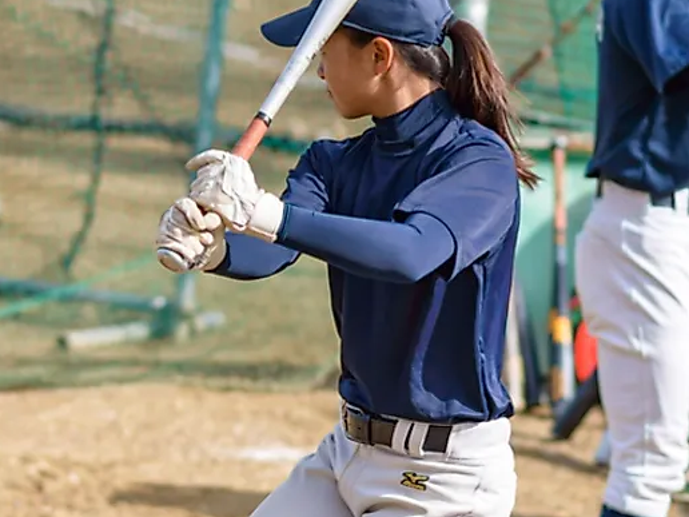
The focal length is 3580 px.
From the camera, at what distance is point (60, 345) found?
15.1m

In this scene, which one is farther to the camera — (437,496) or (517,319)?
(517,319)

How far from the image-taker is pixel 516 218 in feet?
20.6

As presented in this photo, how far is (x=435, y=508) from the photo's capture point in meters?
6.35

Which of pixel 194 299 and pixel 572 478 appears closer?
pixel 572 478

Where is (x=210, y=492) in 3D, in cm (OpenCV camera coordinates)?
(-45, 79, 1213)

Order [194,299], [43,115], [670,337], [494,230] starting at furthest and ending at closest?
[43,115], [194,299], [670,337], [494,230]

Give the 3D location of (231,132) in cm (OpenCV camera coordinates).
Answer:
(-58, -65, 1851)

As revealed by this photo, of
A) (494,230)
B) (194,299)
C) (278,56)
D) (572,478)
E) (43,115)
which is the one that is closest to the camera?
(494,230)

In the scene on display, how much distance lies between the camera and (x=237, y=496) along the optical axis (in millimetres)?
12048

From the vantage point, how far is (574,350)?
14.5 m

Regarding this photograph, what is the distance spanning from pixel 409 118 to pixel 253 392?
27.1 feet

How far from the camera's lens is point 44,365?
14717 mm

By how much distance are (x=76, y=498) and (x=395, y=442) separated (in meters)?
5.44

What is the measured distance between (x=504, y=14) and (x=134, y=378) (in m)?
4.17

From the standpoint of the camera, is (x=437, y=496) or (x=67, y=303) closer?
(x=437, y=496)

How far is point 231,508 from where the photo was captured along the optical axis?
1177 centimetres

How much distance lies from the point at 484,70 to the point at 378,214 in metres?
0.34

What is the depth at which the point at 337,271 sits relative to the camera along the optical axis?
21.9ft

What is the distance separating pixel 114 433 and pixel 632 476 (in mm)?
5002

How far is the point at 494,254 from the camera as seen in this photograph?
6346mm

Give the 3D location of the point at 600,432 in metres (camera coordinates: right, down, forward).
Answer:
(1.00, 0.68, 14.11)

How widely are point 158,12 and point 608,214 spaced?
29.2ft
